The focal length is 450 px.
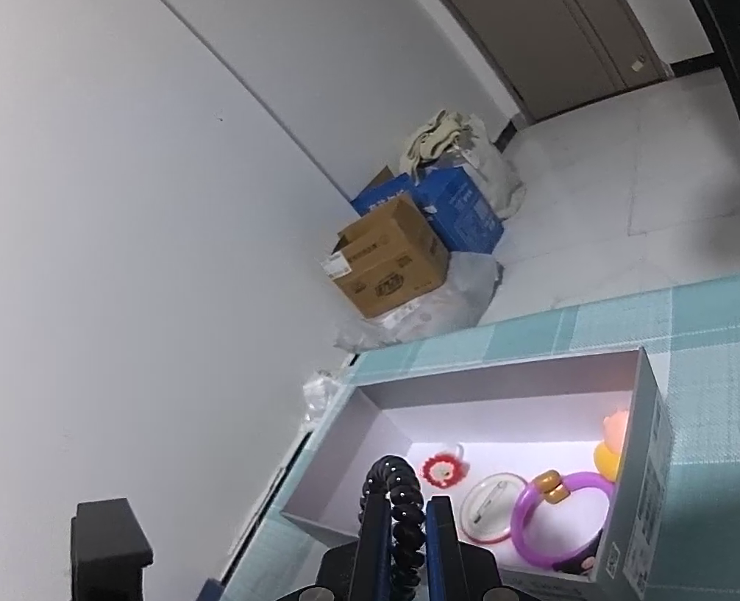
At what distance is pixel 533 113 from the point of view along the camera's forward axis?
89.88 inches

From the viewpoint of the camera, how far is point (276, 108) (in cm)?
133.0

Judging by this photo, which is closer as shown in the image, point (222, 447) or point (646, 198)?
point (222, 447)

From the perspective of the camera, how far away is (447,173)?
139.3 cm

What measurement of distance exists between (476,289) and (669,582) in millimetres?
1069

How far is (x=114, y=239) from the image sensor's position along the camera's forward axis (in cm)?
94.5

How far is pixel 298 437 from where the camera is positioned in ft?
3.771

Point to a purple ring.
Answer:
(560, 518)

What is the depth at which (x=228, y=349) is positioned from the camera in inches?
42.70

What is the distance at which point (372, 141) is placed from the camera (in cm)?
157.8

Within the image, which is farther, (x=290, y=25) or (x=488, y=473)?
(x=290, y=25)

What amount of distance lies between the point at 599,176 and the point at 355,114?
86.8cm

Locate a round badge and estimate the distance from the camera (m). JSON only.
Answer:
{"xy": [490, 496], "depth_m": 0.215}

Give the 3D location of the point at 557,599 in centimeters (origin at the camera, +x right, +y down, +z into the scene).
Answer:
(6.3, 9.8, 11.8)

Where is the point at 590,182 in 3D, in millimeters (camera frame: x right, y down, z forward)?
(725, -429, 1380)

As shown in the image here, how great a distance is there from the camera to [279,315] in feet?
3.931

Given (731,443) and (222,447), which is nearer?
(731,443)

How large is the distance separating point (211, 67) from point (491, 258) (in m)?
1.017

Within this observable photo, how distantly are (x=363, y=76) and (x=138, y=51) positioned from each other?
86.4 cm
